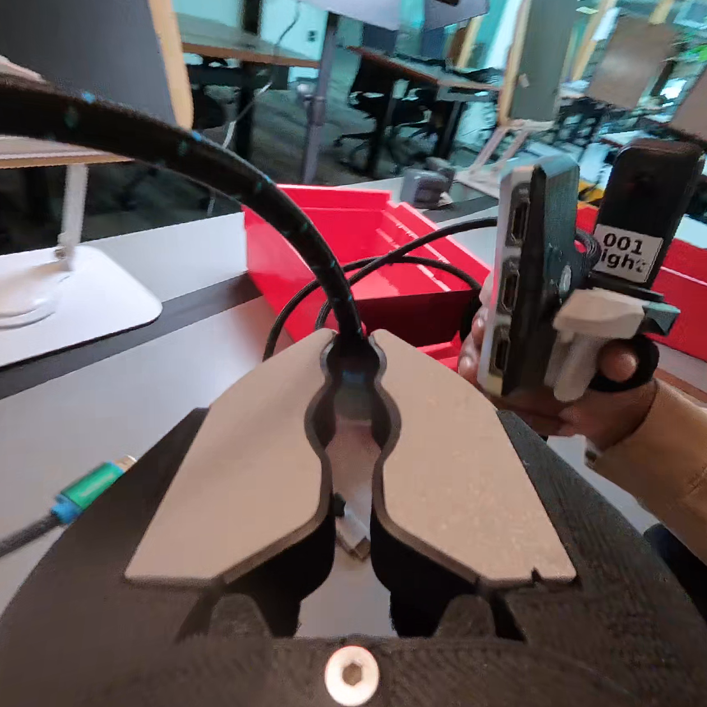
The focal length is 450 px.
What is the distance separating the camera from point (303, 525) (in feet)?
0.230

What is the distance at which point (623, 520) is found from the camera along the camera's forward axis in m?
0.072

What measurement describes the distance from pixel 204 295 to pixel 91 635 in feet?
1.603

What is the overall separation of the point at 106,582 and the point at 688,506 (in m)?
0.368

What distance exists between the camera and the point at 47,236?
182.1 cm

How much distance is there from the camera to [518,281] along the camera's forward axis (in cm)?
17.5

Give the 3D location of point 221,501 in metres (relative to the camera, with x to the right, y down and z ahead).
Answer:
(-0.022, 0.025, 0.074)

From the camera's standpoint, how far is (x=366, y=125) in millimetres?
4791

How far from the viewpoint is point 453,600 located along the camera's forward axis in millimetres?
60

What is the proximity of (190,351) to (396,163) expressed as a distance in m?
3.687

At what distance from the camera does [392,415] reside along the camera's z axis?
0.309 ft

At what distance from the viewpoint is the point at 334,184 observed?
10.528ft

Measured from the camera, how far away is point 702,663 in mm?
54

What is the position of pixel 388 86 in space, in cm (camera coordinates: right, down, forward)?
(24.4, -186.2, 321.5)

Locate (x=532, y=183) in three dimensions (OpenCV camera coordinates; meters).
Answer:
(0.064, -0.061, 0.163)
